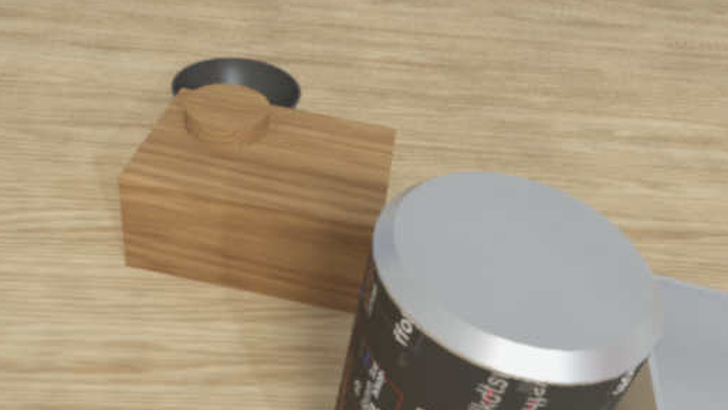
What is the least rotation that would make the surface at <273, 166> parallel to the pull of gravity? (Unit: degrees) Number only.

90

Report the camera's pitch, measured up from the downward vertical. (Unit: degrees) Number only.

52

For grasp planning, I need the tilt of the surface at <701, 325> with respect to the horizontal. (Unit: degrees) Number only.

90

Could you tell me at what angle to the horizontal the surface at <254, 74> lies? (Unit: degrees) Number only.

66

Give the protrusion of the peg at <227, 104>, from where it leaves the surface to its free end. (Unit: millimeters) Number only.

11

